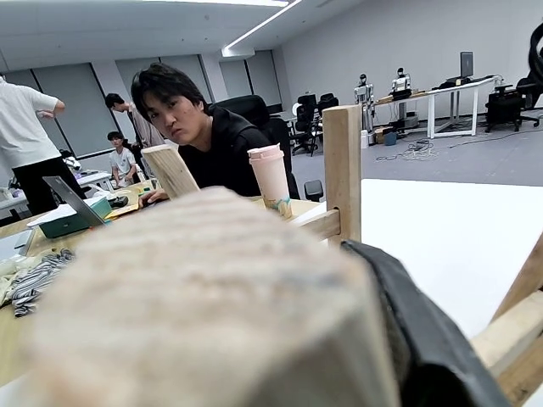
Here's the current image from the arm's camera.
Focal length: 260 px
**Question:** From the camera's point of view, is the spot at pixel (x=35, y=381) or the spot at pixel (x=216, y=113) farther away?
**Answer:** Farther: the spot at pixel (x=216, y=113)

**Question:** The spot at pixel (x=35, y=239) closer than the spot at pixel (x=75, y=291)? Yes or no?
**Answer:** no

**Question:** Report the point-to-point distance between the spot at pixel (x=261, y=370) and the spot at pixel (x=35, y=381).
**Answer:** I'd say 3.5 centimeters.

